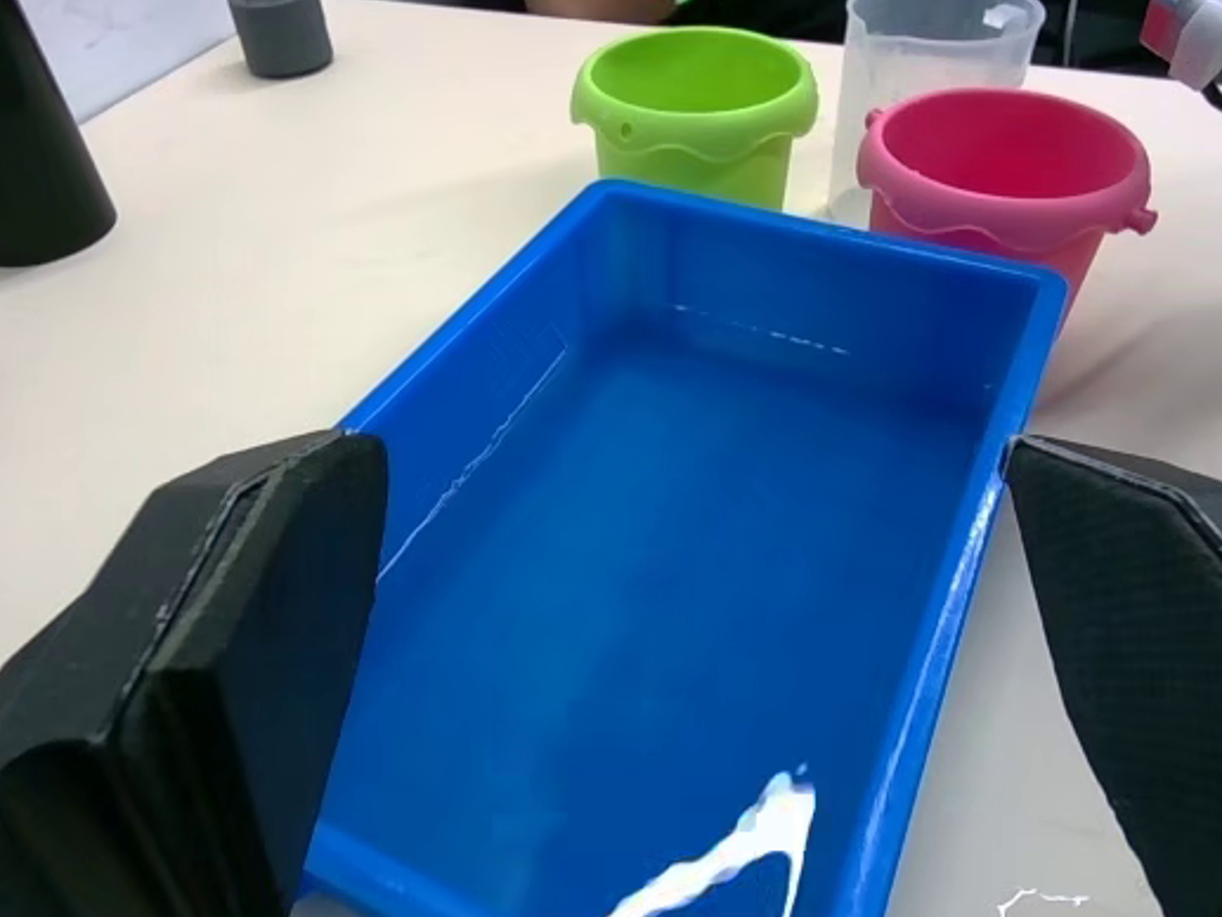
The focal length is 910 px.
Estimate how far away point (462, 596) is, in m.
0.29
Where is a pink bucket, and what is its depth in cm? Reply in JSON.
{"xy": [1008, 173], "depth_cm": 39.3}
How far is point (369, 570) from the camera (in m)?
0.09
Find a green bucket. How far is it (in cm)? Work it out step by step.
Pixel: (741, 79)
Edges: (577, 84), (807, 129)
Size in the image = √((807 - 577)² + (129 - 84)²) = 234 px
True size ≈ 10.3 cm
Depth = focal length · true size / size in the image = 910 · 10.3 / 234 = 40.1 cm
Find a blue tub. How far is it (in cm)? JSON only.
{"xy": [698, 450], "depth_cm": 32.7}
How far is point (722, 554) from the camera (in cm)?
29.3
